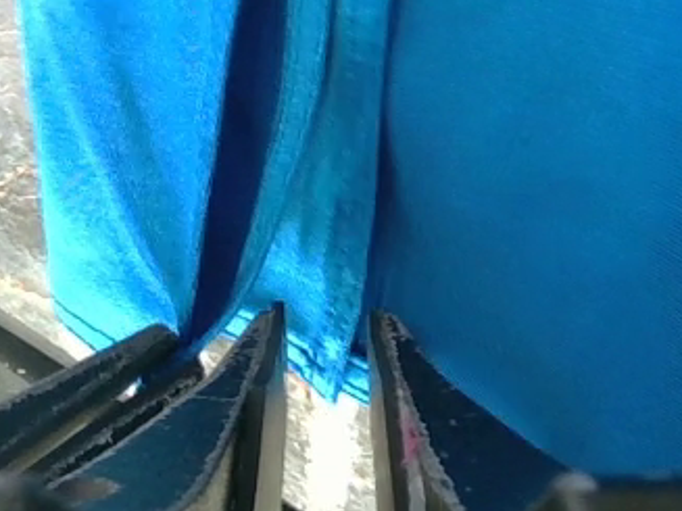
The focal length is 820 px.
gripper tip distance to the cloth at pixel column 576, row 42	0.069 m
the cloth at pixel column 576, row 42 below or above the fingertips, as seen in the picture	above
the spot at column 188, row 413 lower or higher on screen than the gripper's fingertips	lower
